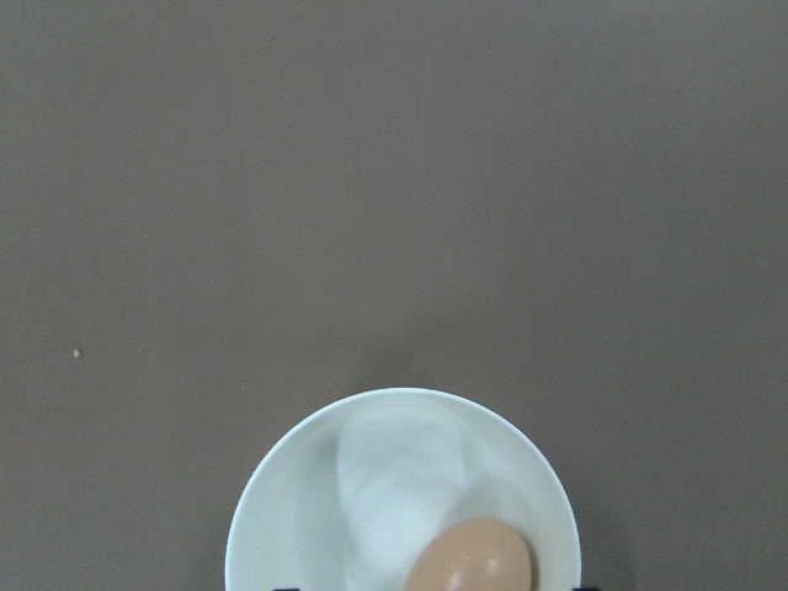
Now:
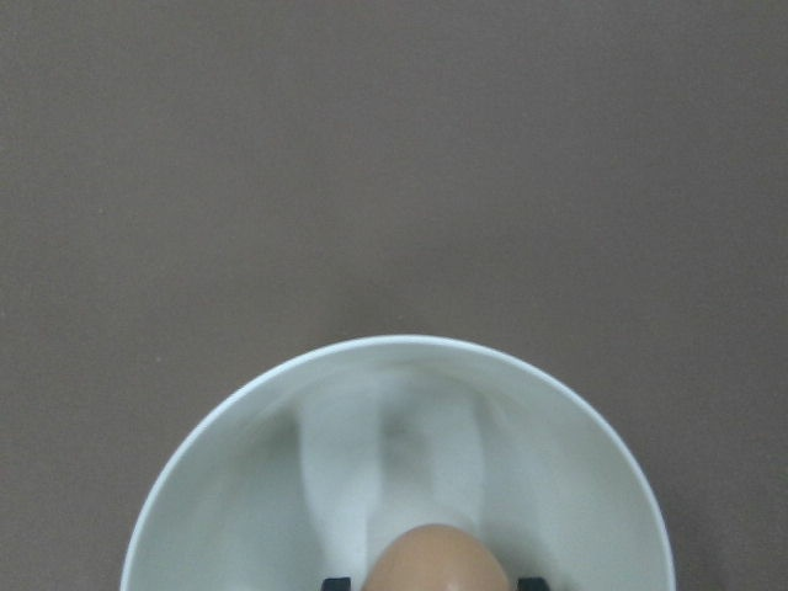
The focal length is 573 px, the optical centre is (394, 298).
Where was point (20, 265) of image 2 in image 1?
[153, 320]
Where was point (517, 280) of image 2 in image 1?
[495, 348]
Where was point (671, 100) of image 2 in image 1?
[610, 227]
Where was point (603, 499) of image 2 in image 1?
[541, 503]
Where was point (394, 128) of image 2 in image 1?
[414, 238]
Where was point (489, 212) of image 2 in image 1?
[477, 300]
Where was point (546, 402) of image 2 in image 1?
[505, 436]
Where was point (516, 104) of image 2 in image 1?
[500, 225]
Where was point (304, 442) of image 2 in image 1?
[341, 454]
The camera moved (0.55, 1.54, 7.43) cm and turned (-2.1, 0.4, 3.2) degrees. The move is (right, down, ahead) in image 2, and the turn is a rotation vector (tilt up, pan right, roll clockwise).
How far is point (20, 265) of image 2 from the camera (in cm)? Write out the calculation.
Same point in image 1: (153, 320)
Lens distortion: small
Corrected for the turn = (153, 320) rotated by (2.1, -0.4, -3.2) degrees = (150, 313)
Parallax in x = 150 - 20 = 130 px
Pixels from centre = 150 - 394 = -244 px
Depth = (focal length * move right - pixels from centre * move ahead) / parallax = (573 * 0.55 - (-244) * 7.43) / 130 = (315.15 - (-1812.92)) / 130 = 2128.07 / 130 = 16.4 cm
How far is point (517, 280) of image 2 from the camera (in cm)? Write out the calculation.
Same point in image 1: (495, 348)
Lens distortion: small
Corrected for the turn = (495, 348) rotated by (2.1, -0.4, -3.2) degrees = (493, 321)
Parallax in y = 321 - 280 = 41 px
Pixels from centre = 321 - 298 = 23 px
Depth = (focal length * move down - pixels from centre * move ahead) / parallax = (573 * 1.54 - 23 * 7.43) / 41 = (882.42 - 170.89) / 41 = 711.53 / 41 = 17.4 cm
